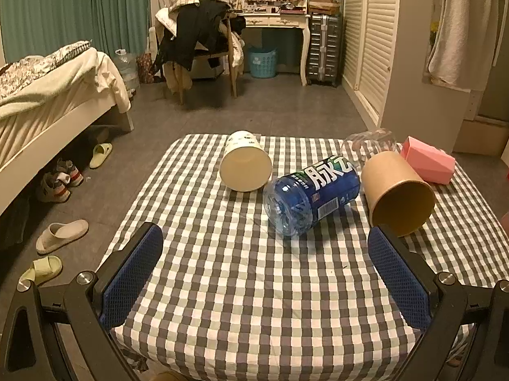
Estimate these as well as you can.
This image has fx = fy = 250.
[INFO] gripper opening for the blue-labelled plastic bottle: 6 centimetres
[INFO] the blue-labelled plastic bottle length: 12 centimetres
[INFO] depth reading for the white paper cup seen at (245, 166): 34 centimetres
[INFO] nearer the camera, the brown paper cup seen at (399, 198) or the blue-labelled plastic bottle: the blue-labelled plastic bottle
